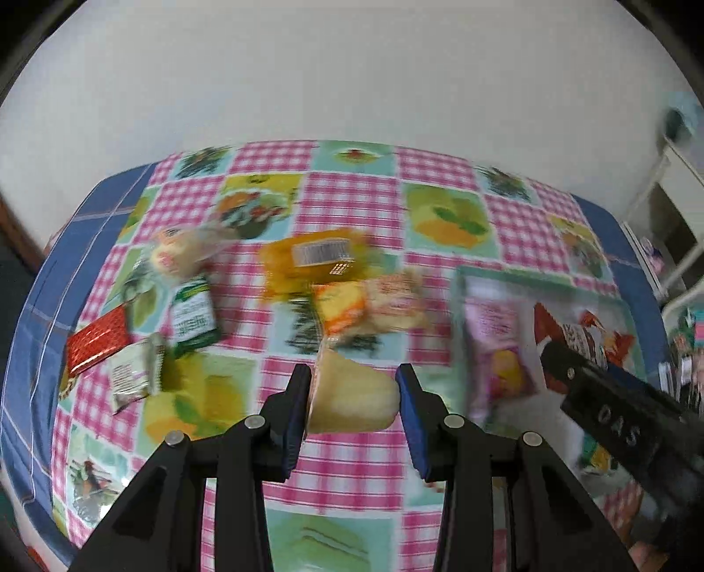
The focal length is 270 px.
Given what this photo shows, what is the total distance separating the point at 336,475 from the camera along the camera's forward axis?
0.17 m

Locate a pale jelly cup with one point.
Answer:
(352,400)

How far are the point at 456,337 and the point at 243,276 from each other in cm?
21.0

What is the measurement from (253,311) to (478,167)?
39.2cm

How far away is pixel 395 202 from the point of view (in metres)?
0.31

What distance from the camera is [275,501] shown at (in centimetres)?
15.9

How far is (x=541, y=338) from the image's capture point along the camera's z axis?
0.448ft

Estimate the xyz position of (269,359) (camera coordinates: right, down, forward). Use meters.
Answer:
(-0.069, 0.049, 0.220)

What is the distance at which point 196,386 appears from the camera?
0.20m

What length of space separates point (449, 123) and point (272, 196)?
11.28 inches

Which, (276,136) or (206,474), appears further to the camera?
(276,136)

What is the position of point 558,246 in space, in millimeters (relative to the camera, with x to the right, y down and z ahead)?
(296, -80, 296)

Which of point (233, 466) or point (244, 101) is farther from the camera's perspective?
point (244, 101)

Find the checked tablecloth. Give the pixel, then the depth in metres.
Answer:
(352,193), 0.314 metres

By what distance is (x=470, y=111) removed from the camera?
1.003 ft

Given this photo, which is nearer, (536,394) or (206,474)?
(206,474)

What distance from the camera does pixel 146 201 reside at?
319 mm

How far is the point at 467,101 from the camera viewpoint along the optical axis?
29.2 cm

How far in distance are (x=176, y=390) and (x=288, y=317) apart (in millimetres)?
128
